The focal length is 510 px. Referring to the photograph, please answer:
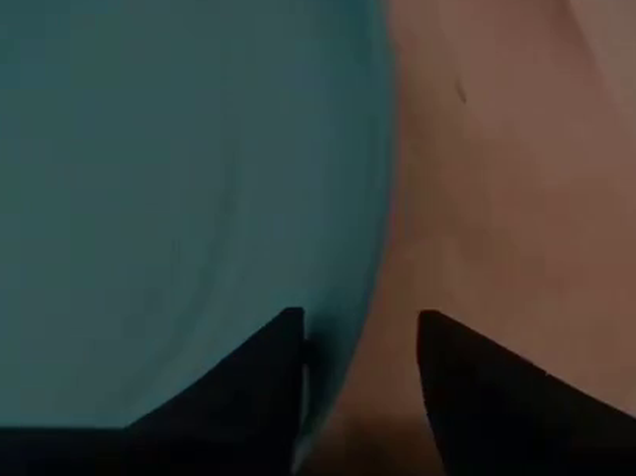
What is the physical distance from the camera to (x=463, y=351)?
0.08m

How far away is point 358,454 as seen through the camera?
12.8cm

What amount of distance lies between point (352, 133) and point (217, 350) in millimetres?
61

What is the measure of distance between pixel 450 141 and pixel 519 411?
73 mm

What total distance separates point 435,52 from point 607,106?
0.04 m

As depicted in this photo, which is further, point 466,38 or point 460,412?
point 466,38

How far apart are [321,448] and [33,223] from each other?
0.10m

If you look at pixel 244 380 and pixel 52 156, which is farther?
pixel 52 156

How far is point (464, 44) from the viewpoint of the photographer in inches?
4.68

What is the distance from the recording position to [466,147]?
120 mm

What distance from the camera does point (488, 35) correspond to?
0.12 meters

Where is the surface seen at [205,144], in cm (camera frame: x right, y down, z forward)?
(-2.7, -2.3, 12.4)

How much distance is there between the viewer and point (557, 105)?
11.6cm

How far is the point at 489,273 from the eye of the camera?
12.0 centimetres

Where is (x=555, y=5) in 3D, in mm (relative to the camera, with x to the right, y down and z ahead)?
(54, -53, 115)

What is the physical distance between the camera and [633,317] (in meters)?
0.12

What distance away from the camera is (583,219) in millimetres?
116

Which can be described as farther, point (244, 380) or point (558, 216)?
point (558, 216)

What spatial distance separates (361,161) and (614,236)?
0.06 metres

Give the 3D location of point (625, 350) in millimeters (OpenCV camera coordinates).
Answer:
(72, 26, 116)

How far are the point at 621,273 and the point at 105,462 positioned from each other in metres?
0.12
